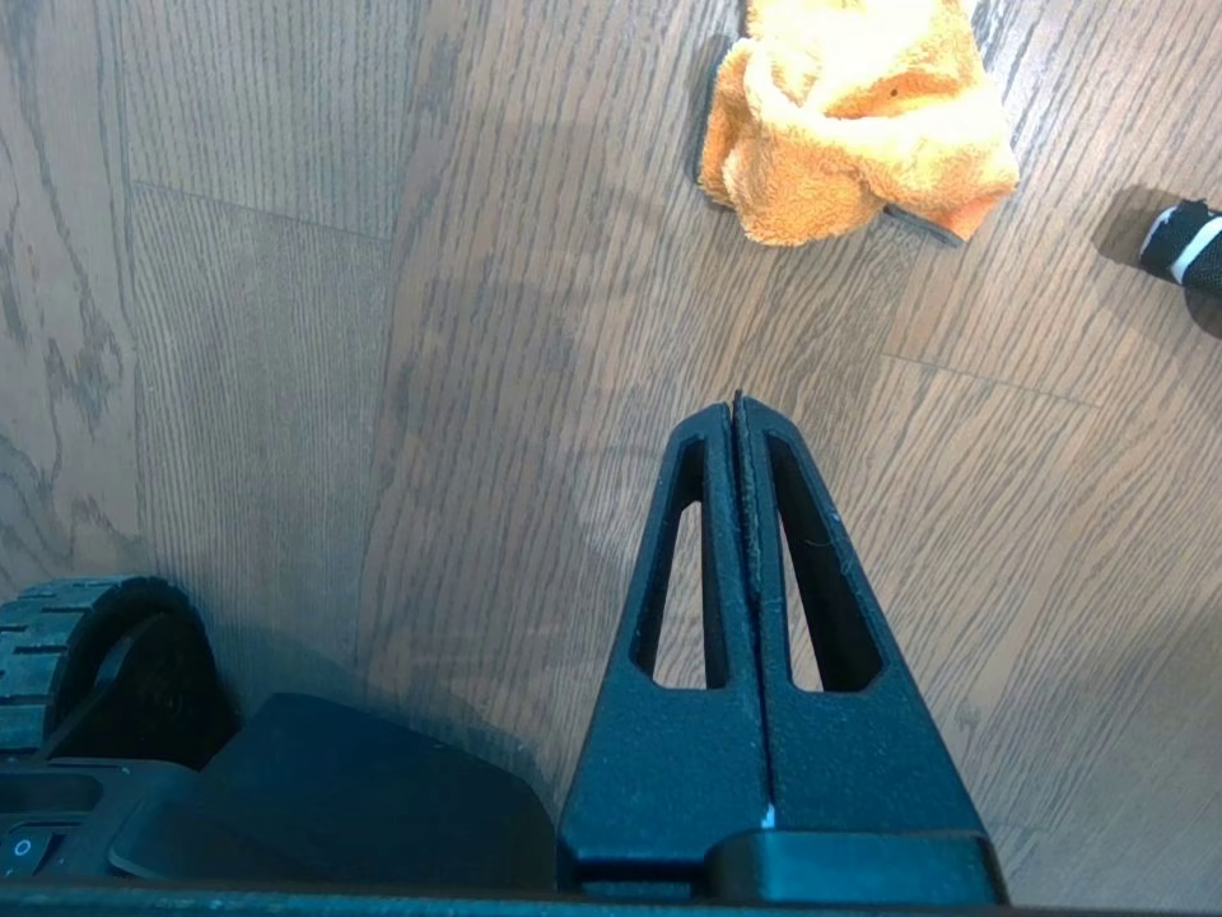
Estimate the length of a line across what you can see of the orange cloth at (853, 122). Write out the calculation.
Real size ≈ 12.9 cm
Endpoints: (708, 122), (1004, 122)
Apparent size = 1004 - 708 = 296 px
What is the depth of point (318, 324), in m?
0.419
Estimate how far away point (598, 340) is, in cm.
42.1
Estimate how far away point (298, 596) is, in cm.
49.4
